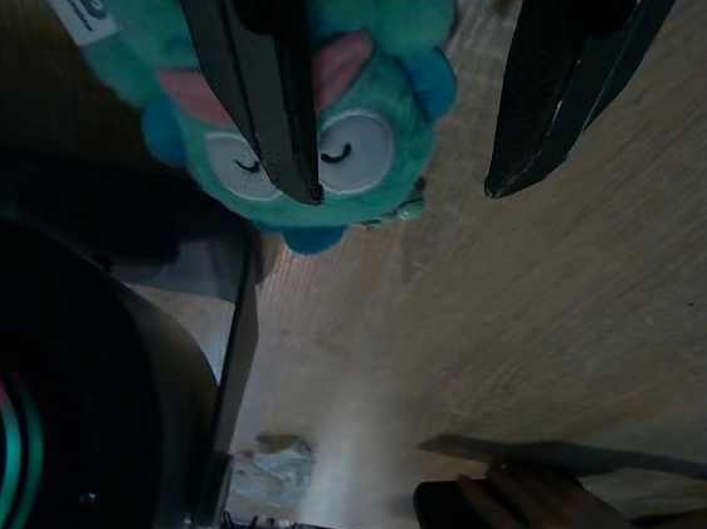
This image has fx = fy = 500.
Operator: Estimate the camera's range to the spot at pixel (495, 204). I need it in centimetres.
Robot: 18.4 cm
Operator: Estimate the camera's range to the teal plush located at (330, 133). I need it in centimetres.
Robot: 11.7 cm
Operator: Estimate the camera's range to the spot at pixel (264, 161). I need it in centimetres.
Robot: 9.7 cm
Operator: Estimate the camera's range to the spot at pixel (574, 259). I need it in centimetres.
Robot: 20.4 cm
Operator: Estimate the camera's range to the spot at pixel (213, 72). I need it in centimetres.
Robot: 7.6 cm
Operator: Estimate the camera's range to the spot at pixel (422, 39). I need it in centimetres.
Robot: 11.0 cm
